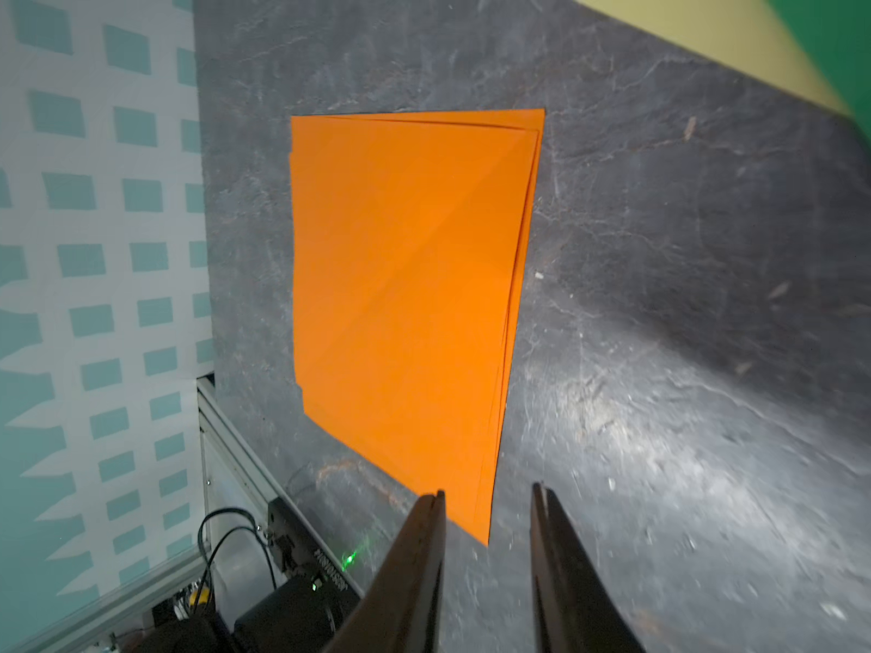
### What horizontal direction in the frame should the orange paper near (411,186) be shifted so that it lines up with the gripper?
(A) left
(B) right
(B)

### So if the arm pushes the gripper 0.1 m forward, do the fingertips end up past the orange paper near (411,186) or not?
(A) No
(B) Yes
(A)

